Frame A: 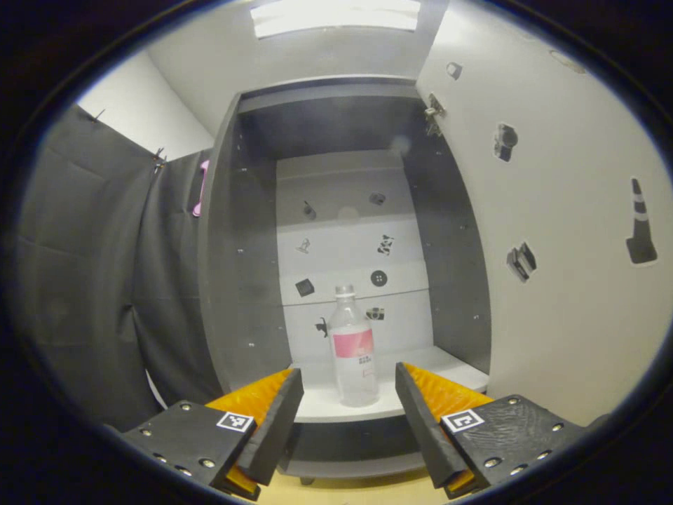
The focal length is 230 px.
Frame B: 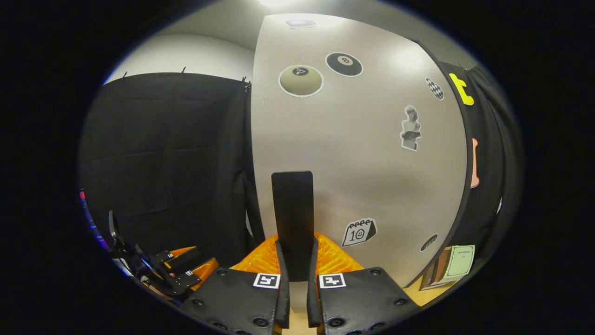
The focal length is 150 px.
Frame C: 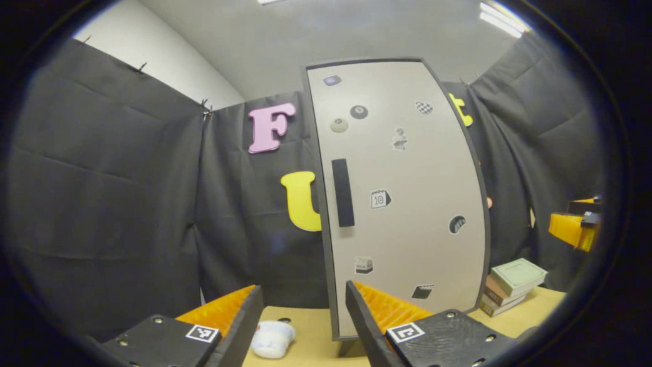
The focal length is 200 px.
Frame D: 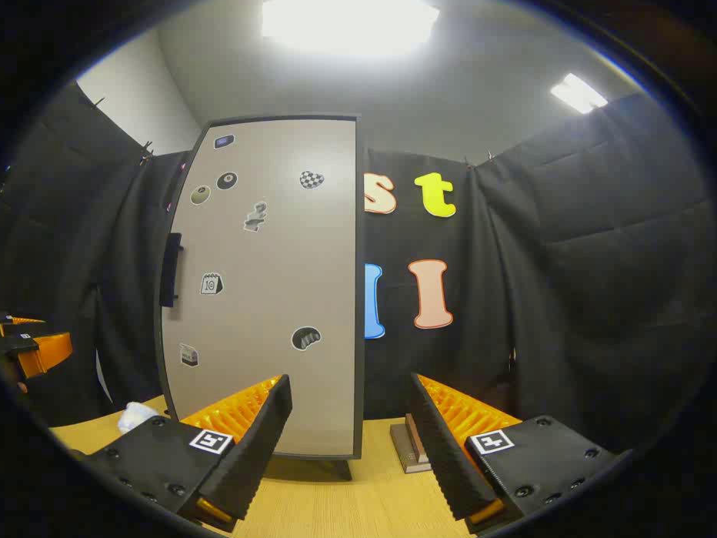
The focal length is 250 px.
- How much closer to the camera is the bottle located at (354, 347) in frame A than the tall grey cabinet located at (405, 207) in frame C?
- 0.119 m
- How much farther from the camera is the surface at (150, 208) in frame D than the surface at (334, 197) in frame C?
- 0.378 m
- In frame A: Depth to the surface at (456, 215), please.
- ~0.354 m
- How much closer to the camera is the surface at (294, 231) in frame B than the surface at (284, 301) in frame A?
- 0.444 m
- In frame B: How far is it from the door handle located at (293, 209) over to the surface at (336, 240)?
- ~0.085 m
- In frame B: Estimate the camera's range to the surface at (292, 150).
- ~0.142 m
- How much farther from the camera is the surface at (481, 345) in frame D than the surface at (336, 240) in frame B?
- 0.639 m
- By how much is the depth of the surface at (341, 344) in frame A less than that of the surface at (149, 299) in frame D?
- 0.445 m
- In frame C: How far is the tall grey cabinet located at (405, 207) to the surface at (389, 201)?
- ~0.037 m
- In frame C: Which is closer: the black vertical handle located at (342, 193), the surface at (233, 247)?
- the black vertical handle located at (342, 193)
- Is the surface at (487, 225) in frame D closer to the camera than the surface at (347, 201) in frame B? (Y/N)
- N
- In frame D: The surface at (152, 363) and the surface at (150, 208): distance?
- ~0.765 m
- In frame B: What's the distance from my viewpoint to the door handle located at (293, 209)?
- ~0.109 m
